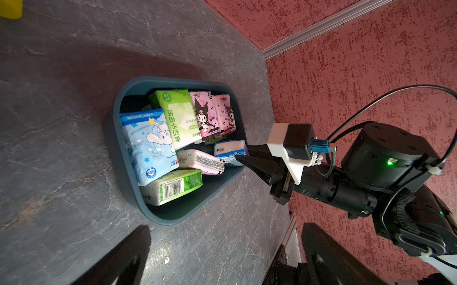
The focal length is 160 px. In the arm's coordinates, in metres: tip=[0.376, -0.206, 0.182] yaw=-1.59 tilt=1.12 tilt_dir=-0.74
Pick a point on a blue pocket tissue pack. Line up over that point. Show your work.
Blue pocket tissue pack: pixel (230, 150)
Spot straight below the gripper: (111, 210)
Gap right in the picture ≈ 0.133 m
Gap up in the picture ≈ 0.083 m
Picture right, in the arm's axes = (cos(yaw), sin(yaw)) = (cos(-1.59), sin(-1.59)) = (-0.019, -1.000)
Picture up, in the arm's axes = (-sin(yaw), cos(yaw)) = (1.000, -0.019)
Move = gap right · picture right + gap up · picture up = 0.133 · (-0.019, -1.000) + 0.083 · (1.000, -0.019) = (0.080, -0.135) m
New position = tip + move = (0.376, -0.206) + (0.080, -0.135) = (0.456, -0.341) m
Distance to move = √(0.080² + (-0.135)²) = 0.157 m
Lined up before moving (within 0.02 m)? 0.157 ≥ 0.02, so no
